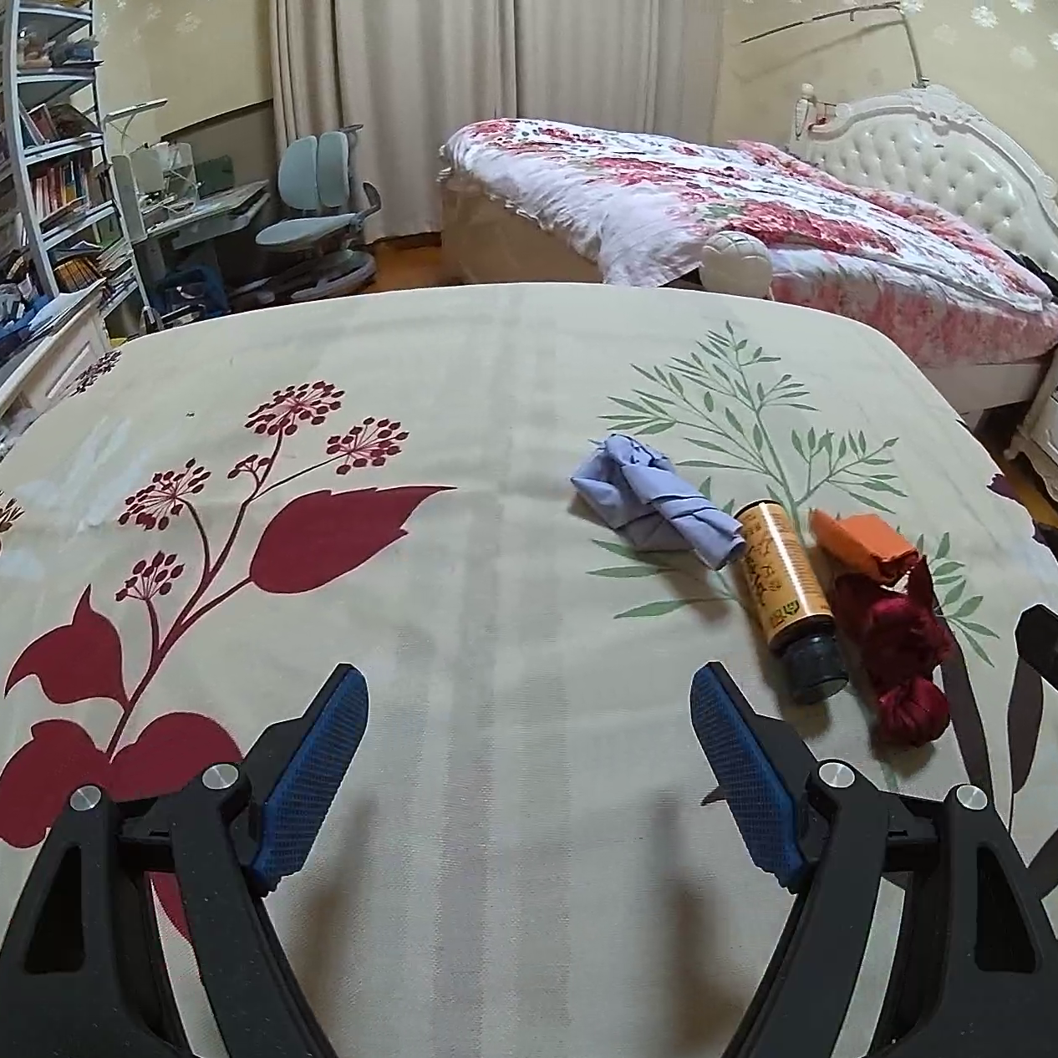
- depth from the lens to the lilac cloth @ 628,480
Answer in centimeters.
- 18.7 centimeters
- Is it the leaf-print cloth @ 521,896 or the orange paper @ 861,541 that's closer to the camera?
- the leaf-print cloth
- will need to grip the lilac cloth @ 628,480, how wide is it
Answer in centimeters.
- 3.1 centimeters
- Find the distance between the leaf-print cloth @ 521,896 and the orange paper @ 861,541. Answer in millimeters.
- 154 millimeters
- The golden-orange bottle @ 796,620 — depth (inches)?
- 5.6 inches
